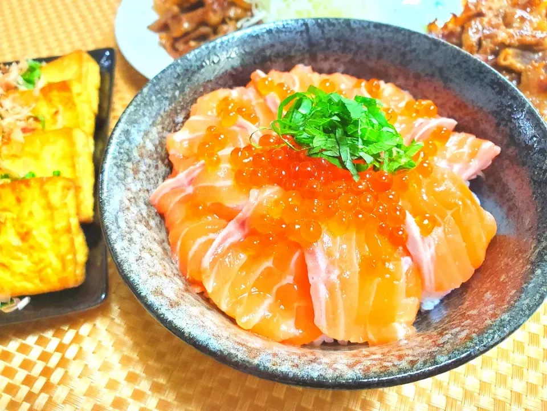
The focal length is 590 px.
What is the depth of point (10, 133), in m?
0.362
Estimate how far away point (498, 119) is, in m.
0.299
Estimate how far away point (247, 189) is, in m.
0.275
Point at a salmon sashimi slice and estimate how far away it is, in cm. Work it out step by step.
Position in the image: (261, 279)
Endpoints: (231, 221), (297, 344)
Span in pixels = √((297 − 231)² + (344 − 221)²) = 140 px
Real span ≈ 6.3 cm
Depth = focal length × real span / span in pixels = 590 × 6.3 / 140 = 26.6 cm
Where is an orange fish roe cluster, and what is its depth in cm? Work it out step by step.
Position in the image: (319, 194)
Endpoints: (235, 173), (404, 214)
Span in pixels = √((404 − 235)² + (214 − 173)²) = 174 px
Real span ≈ 7.8 cm
Depth = focal length × real span / span in pixels = 590 × 7.8 / 174 = 26.4 cm
